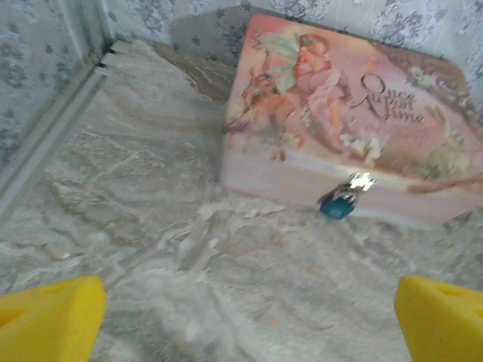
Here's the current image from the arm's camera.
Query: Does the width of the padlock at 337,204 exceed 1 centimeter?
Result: yes
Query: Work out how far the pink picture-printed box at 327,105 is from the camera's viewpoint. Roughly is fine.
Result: about 27 centimeters
